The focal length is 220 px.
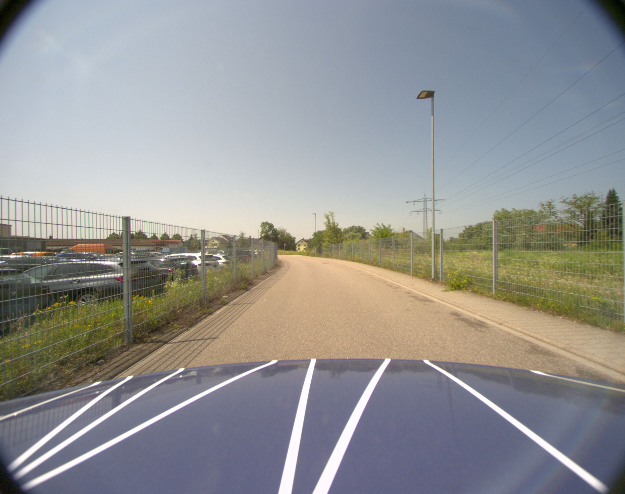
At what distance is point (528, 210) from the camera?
3488cm

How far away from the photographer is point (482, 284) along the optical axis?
7.27 metres

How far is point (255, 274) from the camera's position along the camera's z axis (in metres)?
11.5

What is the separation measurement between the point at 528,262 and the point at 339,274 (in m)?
13.2

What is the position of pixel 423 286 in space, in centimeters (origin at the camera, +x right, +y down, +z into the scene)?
(428, 144, 856)

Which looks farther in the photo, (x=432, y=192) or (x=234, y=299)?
(x=432, y=192)

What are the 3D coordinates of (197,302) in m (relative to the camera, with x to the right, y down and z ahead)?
(-3.03, 1.38, 5.70)

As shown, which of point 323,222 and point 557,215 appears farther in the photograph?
point 557,215

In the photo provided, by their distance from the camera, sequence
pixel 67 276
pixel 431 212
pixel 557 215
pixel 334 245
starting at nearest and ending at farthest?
pixel 67 276
pixel 431 212
pixel 334 245
pixel 557 215

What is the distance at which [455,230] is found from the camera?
7.52 meters

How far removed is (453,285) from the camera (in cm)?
695

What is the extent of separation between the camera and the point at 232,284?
8.33 meters

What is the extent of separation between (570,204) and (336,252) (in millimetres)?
68445

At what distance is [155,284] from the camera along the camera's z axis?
425cm

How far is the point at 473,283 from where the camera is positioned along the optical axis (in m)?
6.89

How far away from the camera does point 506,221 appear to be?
115 feet

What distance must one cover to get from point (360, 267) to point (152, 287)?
1414cm

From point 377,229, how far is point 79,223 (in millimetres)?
31757

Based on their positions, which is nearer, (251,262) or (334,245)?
(251,262)

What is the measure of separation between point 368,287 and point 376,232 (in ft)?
75.4

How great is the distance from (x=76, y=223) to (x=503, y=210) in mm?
47990

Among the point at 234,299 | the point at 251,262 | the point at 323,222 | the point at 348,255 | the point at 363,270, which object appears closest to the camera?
the point at 234,299

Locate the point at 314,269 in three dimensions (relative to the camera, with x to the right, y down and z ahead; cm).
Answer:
(9, 154, 1662)
